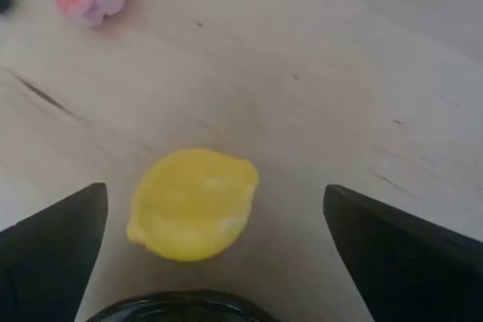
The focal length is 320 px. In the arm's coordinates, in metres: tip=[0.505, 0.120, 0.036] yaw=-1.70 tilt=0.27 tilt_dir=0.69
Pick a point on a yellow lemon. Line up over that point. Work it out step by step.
Yellow lemon: at (191, 199)
Going straight down, the gripper lands at: (229, 188)
Error right in the image ≈ -0.013 m
Error up in the image ≈ -0.005 m
Image right, in the arm's axes = (cos(yaw), sin(yaw)) = (cos(-1.70), sin(-1.70)) = (-0.129, -0.992)
Image up, in the arm's axes = (-sin(yaw), cos(yaw)) = (0.992, -0.129)
Move = error right · image right + error up · image up = -0.013 · (-0.129, -0.992) + (-0.005) · (0.992, -0.129) = (-0.003, 0.014) m
Goal = tip + move = (0.505, 0.120) + (-0.003, 0.014) = (0.502, 0.134) m
Length of the move = √((-0.003)² + 0.014²) = 0.014 m
Lined up already (within 0.02 m)? 0.014 < 0.02, so yes
